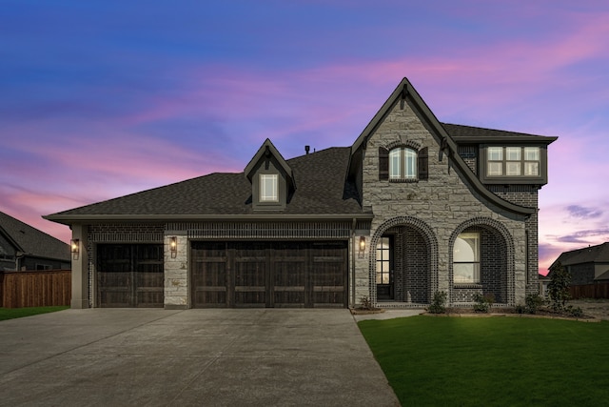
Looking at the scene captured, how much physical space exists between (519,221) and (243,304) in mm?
11247

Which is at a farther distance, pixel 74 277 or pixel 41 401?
pixel 74 277

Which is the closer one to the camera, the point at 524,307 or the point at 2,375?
the point at 2,375

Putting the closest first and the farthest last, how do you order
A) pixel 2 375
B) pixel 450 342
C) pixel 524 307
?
pixel 2 375 → pixel 450 342 → pixel 524 307

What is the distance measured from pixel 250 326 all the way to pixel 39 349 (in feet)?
18.2

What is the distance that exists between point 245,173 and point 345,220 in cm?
447

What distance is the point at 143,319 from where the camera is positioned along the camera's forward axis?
1582cm

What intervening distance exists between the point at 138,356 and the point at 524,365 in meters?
7.82

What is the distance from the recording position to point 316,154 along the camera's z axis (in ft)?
84.4

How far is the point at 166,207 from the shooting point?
19.1m

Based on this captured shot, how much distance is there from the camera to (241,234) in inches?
729

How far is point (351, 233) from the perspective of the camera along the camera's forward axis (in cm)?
1833

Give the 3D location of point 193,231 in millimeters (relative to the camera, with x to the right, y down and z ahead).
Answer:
(-4363, 1086, 18578)

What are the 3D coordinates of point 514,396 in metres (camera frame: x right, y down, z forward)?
(3.15, 2.90, 7.09)

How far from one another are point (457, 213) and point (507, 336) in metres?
7.17

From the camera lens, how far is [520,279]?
18.3 meters

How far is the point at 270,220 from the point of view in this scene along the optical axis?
60.0 ft

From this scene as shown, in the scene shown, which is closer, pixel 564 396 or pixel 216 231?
pixel 564 396

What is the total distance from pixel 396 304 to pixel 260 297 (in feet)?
17.6

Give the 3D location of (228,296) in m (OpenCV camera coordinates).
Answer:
(-2.98, 3.68, 18.61)

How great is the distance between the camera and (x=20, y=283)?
72.8ft

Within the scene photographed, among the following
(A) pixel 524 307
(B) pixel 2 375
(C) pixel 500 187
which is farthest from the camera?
(C) pixel 500 187

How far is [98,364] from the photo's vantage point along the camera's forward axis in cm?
943
